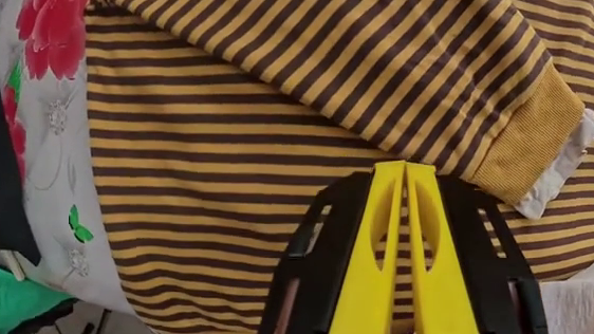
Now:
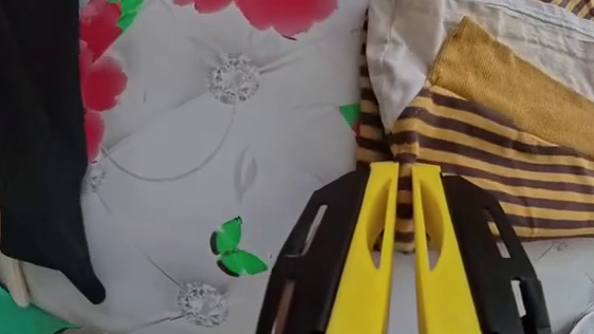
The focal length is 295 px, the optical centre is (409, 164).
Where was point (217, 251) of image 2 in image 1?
[72, 226]
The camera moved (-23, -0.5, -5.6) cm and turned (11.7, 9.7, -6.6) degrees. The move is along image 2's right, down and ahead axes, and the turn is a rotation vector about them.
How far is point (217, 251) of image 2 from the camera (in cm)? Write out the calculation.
In image 1: (72, 226)
Lens distortion: too large to triangulate
Estimated depth ≈ 14.8 cm
